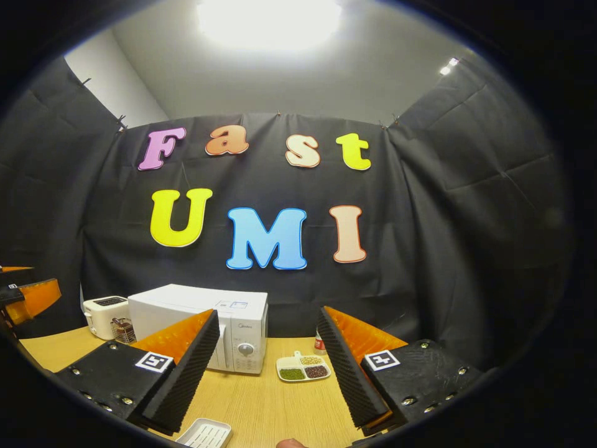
[request] Using depth, how far is point <178, 178> from point <201, 182>?
[reply] 137 millimeters
[request] How far from the camera would you say point <201, 182> is?
[reply] 864 millimeters
[request] Give me the depth of point <139, 208>.
[reply] 765 millimeters
[request] Tell me the distance from the camera to point <186, 219>.
[reply] 806 millimeters
[request] What's the camera's distance to point <178, 178>?
[reply] 849 millimeters
